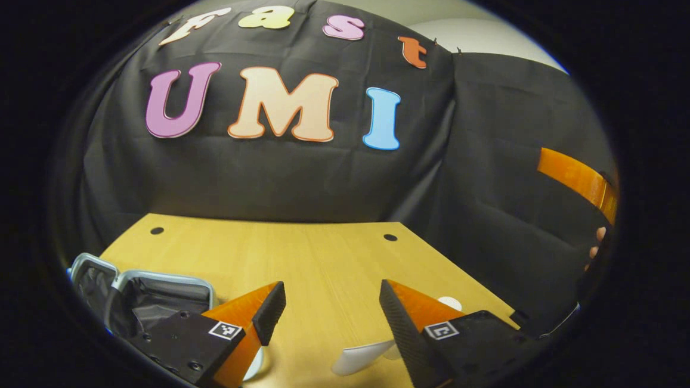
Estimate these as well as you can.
[INFO] the spot at pixel column 313, row 216 depth value: 69 centimeters
[INFO] Euclidean distance the spot at pixel column 214, row 226 to the wooden worktop at column 309, row 254: 34 centimeters
[INFO] the wooden worktop at column 309, row 254 depth: 49 centimeters
